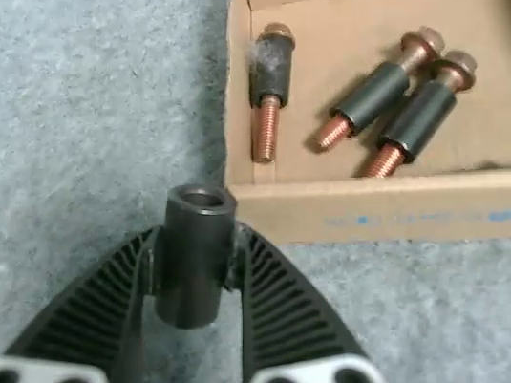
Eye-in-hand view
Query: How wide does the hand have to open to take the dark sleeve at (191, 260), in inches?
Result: ~0.9 inches.
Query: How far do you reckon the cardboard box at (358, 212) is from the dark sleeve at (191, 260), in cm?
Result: ~6.3 centimetres.
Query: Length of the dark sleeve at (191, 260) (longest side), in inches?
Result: ~1.6 inches.
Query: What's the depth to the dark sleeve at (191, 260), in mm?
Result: ~115 millimetres.
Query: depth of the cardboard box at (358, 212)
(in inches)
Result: ~5.7 inches.
